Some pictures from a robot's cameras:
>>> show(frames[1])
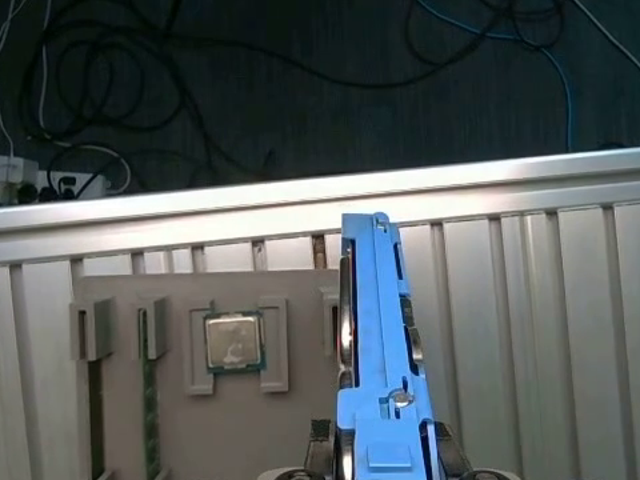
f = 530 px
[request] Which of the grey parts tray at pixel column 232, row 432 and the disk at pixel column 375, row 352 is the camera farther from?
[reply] The grey parts tray.
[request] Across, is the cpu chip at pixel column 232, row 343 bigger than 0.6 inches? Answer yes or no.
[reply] Yes.
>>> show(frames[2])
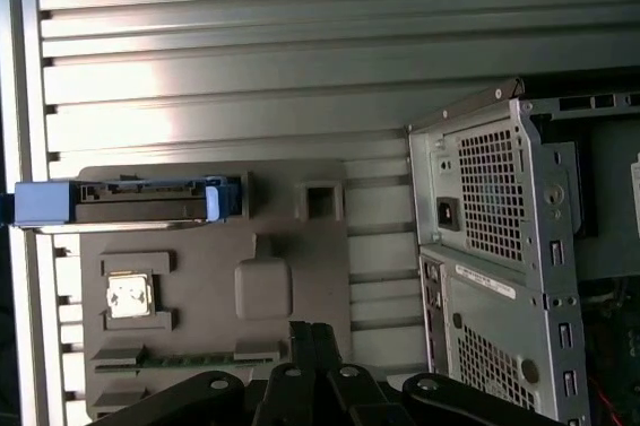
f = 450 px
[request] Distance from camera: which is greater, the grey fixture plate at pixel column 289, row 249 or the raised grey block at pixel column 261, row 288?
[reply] The grey fixture plate.
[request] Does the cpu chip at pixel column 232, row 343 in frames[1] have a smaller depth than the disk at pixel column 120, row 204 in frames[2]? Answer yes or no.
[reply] No.
